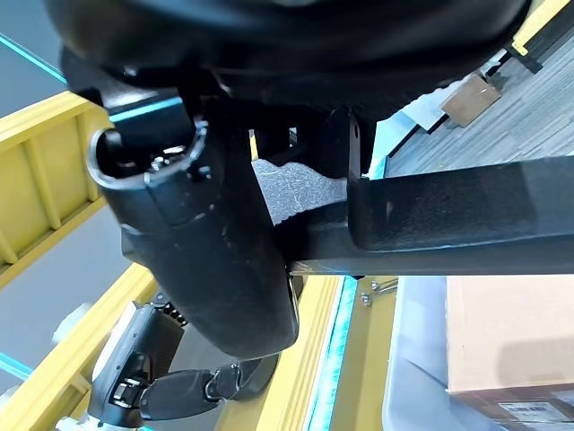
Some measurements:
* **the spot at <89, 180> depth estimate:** 81.3 centimeters
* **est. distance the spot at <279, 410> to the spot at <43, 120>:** 77.7 centimeters
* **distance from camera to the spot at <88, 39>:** 4.6 centimeters
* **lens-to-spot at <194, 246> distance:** 6.2 centimeters
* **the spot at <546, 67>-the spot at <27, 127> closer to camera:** the spot at <27, 127>
